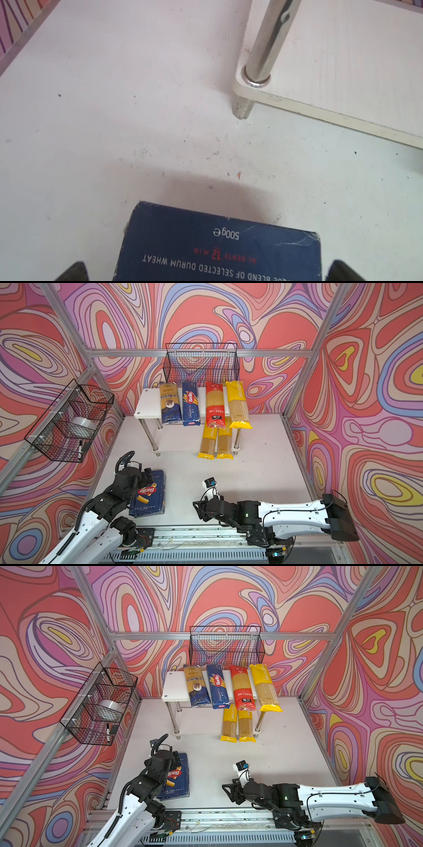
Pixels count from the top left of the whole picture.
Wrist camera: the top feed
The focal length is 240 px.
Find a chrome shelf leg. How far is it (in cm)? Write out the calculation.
Position in the image: (272, 24)
Edge pixels: (270, 0), (297, 9)
Span in the image = sqrt((297 - 270)**2 + (9 - 0)**2) = 28 px
Real span ~ 2.1 cm
Depth = focal length * real span / span in the image = 240 * 2.1 / 28 = 18.0 cm
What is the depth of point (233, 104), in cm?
29.9
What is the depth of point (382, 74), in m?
0.271
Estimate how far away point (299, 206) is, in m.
0.261
